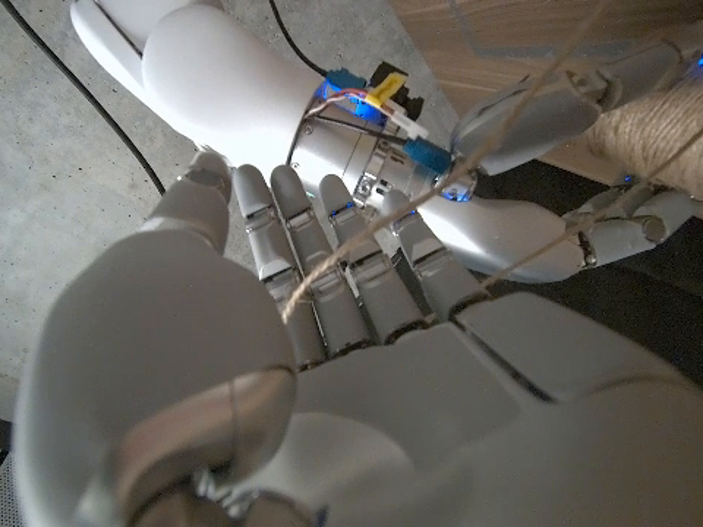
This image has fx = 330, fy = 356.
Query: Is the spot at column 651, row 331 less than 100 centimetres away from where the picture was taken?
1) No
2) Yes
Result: 2) Yes
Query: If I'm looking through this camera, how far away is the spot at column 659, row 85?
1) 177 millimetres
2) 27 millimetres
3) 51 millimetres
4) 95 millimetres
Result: 1) 177 millimetres
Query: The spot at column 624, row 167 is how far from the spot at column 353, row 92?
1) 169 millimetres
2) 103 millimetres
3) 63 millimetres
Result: 1) 169 millimetres
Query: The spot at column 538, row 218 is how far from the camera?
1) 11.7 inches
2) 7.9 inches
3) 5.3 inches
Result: 2) 7.9 inches
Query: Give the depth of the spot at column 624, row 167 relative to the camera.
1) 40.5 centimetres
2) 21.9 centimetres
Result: 2) 21.9 centimetres
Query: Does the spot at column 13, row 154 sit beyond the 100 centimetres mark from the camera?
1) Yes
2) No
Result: 2) No
